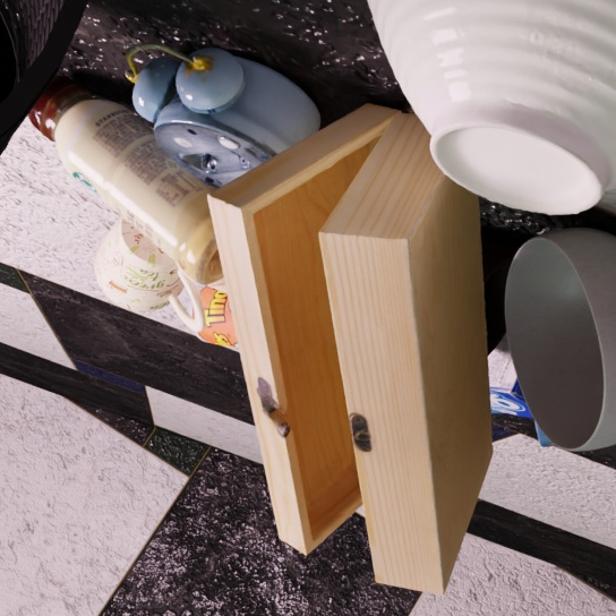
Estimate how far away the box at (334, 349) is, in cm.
59.3
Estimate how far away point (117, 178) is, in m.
0.63
